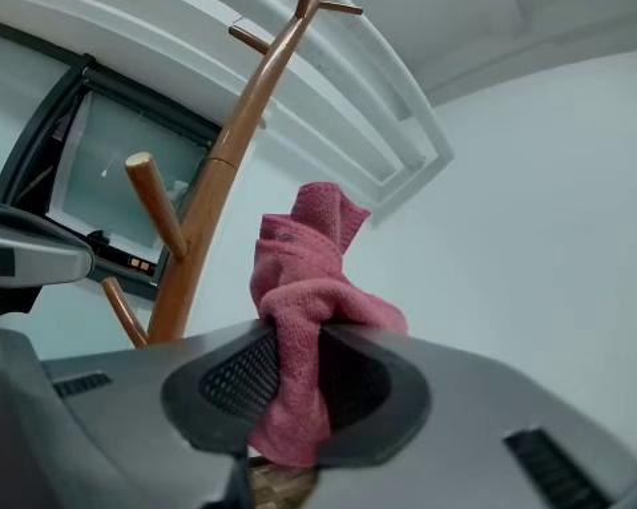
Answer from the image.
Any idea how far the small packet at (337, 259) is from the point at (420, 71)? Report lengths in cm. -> Not visible
